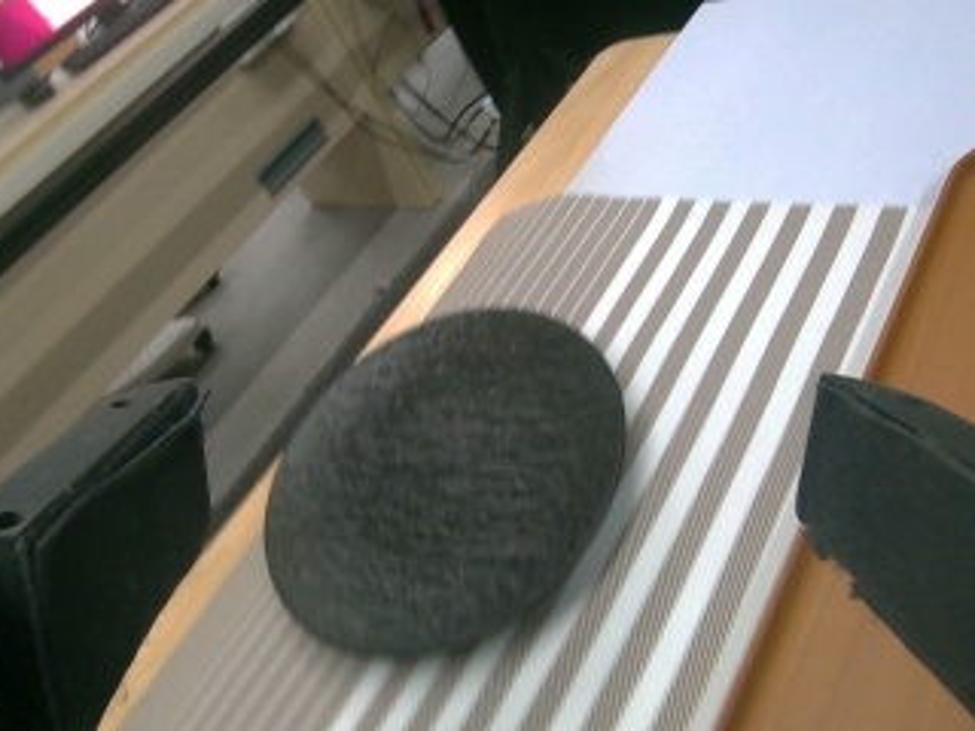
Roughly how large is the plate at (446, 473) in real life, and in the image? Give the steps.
True span ≈ 20.0 cm
Opposite edges: (339, 644), (555, 320)
Apparent span = √((555 − 339)² + (644 − 320)²) = 389 px
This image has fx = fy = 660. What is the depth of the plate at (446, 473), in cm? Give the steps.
Depth = focal length × true span ÷ apparent span = 660 × 20.0 ÷ 389 = 33.9 cm
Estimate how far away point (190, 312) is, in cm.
206.1
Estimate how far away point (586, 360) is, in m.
0.341
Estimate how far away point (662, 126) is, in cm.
48.2
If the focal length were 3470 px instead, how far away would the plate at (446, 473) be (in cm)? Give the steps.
Depth = focal length × true span ÷ apparent span = 3470 × 20.0 ÷ 389 = 178.4 cm
